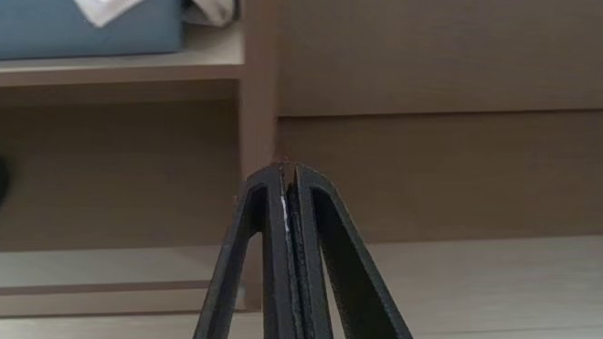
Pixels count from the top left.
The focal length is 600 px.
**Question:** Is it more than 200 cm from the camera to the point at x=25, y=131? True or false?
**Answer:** False

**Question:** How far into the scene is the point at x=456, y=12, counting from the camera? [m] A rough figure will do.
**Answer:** Approximately 1.23 m

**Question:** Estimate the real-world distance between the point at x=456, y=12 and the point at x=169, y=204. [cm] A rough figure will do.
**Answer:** Approximately 68 cm

